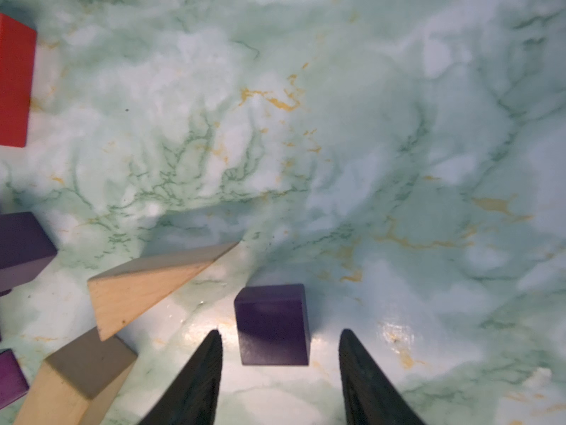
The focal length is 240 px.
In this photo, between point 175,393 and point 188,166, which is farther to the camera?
point 188,166

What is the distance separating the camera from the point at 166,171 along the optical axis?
0.390 feet

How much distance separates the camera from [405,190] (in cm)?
10.5

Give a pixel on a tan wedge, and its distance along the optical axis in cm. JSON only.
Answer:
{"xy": [148, 283], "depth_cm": 9.3}

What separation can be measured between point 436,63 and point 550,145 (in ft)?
0.175

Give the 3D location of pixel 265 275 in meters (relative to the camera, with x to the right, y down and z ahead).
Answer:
(-0.009, 0.029, 0.117)

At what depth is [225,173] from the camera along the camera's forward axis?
0.115m

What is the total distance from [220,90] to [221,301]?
0.097 meters

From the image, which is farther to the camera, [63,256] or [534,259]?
[63,256]

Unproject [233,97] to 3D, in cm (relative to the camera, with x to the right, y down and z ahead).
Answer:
(-2.4, -5.1, 11.1)

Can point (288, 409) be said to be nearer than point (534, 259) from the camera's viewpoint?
No

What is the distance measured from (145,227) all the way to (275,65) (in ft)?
0.329

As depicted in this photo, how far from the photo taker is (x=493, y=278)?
104 millimetres

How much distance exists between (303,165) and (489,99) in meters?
0.077

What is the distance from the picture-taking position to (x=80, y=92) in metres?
0.121

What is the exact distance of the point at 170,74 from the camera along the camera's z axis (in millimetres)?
114

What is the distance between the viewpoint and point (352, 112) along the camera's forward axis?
105mm

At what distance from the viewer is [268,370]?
0.122m
